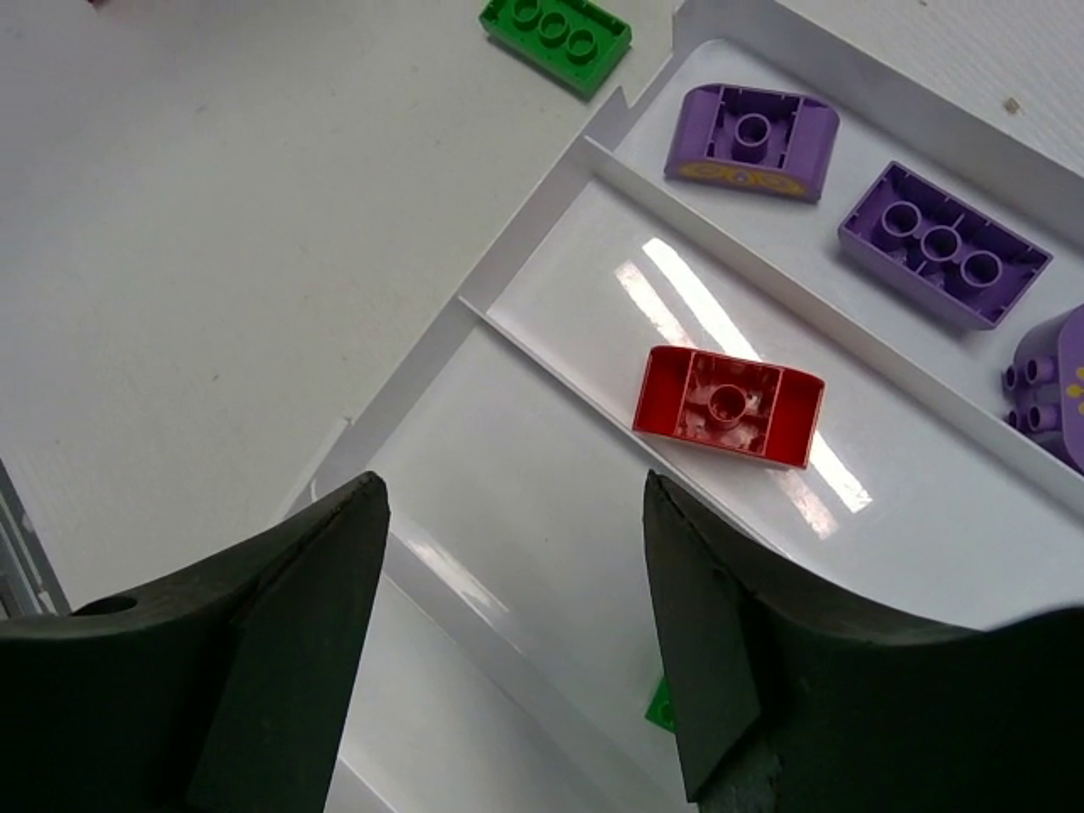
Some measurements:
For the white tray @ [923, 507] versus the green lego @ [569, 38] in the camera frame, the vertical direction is down.
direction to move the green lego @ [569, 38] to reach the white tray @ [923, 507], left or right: right
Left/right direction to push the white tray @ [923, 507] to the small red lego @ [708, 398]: left.
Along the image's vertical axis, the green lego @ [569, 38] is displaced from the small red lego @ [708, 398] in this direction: up.
